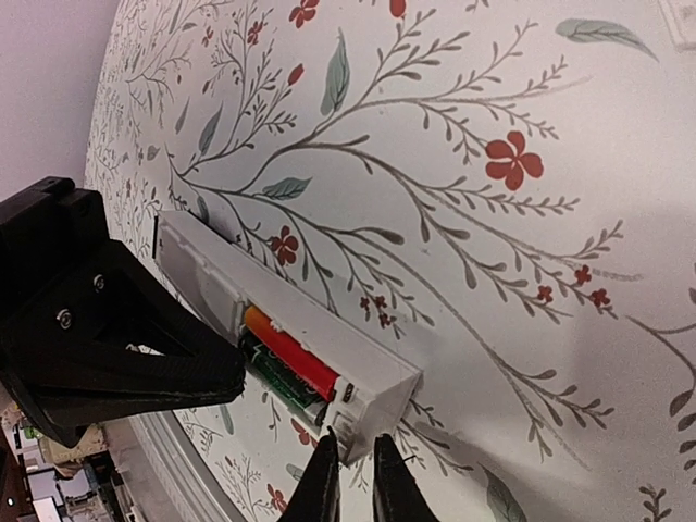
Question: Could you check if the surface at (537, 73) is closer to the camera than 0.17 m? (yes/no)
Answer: Yes

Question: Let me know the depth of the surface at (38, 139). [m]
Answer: Roughly 0.471 m

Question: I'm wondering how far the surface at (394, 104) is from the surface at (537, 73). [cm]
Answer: Roughly 4.3 cm

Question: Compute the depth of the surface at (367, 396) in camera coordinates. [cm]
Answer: Roughly 8.9 cm

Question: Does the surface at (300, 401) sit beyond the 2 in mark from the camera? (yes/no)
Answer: Yes

